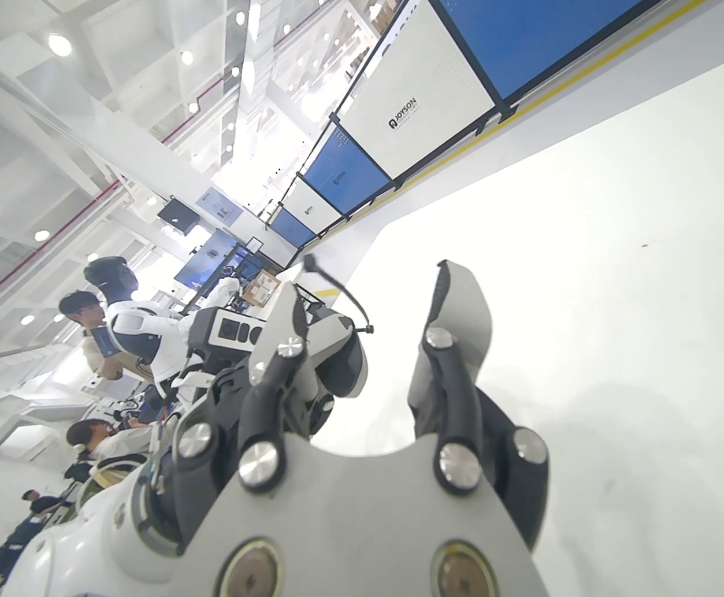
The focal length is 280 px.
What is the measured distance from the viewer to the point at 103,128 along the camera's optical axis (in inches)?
139.69

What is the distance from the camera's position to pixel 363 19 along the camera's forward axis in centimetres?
414.9

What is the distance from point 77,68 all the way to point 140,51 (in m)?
0.878

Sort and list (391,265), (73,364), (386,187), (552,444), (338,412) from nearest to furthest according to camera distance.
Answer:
(552,444), (338,412), (391,265), (386,187), (73,364)

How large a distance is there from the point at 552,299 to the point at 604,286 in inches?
1.49

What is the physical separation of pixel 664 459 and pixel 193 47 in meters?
6.065

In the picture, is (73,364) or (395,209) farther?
(73,364)

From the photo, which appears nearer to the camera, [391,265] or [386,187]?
[391,265]

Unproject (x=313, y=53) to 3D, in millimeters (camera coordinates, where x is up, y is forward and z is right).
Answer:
(4446, 4560, -859)

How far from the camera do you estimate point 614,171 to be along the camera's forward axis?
259mm

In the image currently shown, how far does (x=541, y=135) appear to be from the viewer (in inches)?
56.36

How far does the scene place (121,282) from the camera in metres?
1.498

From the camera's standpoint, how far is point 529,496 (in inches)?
2.46

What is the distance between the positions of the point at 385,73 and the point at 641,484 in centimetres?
274.0

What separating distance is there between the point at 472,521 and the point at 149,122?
6126mm

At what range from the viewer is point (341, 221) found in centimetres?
381.8

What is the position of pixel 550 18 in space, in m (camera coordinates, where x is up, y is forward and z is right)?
(1.640, 1.421, 1.110)

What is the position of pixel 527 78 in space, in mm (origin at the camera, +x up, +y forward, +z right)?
(1501, 1685, 1137)

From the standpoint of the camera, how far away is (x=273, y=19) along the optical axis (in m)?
3.966

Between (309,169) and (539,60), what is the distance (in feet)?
8.186

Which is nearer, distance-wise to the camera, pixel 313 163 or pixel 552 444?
pixel 552 444

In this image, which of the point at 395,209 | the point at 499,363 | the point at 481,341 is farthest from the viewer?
the point at 395,209

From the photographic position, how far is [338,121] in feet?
8.529
